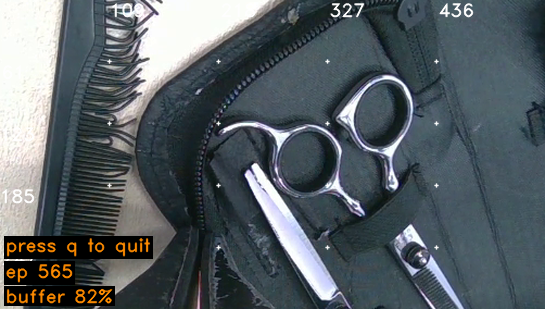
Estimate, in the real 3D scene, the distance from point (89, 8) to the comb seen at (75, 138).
0.035 meters

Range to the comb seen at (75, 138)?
0.126 meters

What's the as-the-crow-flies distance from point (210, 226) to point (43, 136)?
0.056 meters

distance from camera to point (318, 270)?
0.168 meters

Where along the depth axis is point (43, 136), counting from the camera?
0.123 meters

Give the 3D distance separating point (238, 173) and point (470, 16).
0.090 meters

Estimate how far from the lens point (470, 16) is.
0.157 meters

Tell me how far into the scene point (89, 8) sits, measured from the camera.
0.117 meters

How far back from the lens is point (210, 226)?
0.146 meters

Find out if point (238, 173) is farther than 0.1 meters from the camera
yes

